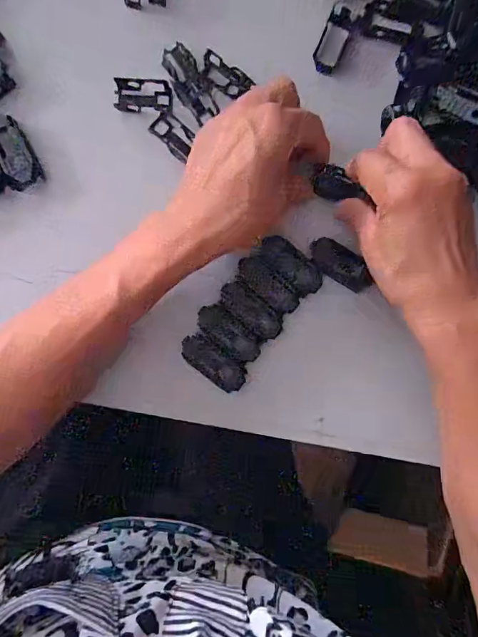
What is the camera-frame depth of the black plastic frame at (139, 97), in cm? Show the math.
Opposite edges: (114, 94), (173, 97)
Actual span across the view: about 4.2 cm
Span in the image = sqrt((173 - 114)^2 + (97 - 94)^2) = 59 px
Focal length: about 430 px
Depth = focal length * actual span / span in the image = 430 * 4.2 / 59 = 30.6 cm
